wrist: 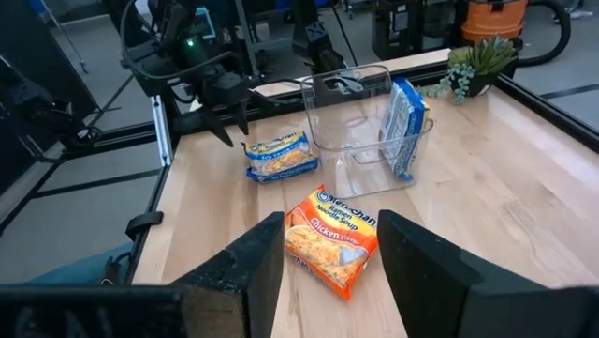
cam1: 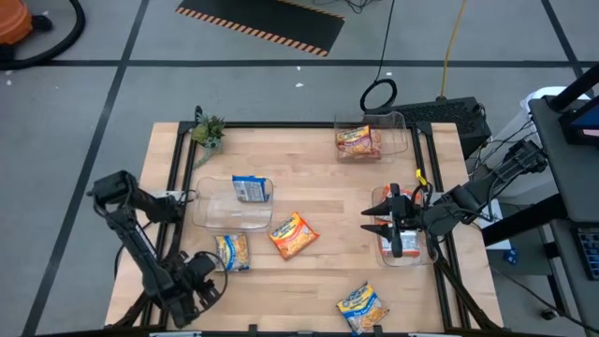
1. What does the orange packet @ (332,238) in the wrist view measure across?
12.5 cm.
